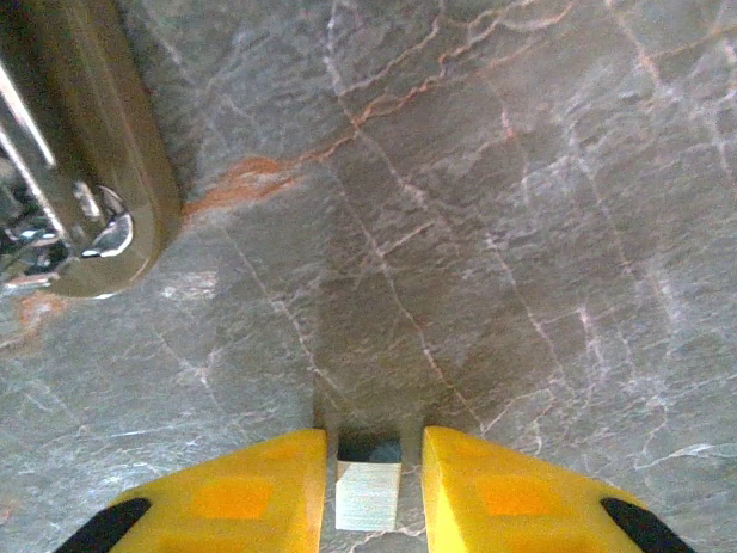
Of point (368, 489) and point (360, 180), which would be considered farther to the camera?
point (368, 489)

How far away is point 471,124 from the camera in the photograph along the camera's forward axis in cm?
6.3

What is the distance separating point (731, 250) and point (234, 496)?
8.7 cm

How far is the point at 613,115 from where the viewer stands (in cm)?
6.2

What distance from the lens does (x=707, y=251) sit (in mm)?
72

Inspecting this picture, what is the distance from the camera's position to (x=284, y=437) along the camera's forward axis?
0.275 feet

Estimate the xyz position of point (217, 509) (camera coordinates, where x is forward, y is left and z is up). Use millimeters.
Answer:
(72, 23, -36)

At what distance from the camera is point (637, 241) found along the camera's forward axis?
0.235ft

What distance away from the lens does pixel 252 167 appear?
66mm

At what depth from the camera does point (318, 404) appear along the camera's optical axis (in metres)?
0.087

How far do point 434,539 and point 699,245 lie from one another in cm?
6.4

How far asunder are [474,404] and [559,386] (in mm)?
16

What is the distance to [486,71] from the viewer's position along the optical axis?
2.35 inches

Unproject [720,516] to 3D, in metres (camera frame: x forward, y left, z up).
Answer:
(0.104, -0.080, -0.054)

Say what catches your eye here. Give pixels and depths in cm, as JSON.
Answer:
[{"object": "bench", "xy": [559, 229], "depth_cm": 7.0}]

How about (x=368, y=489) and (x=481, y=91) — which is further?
(x=368, y=489)

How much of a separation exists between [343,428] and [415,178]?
0.051 m
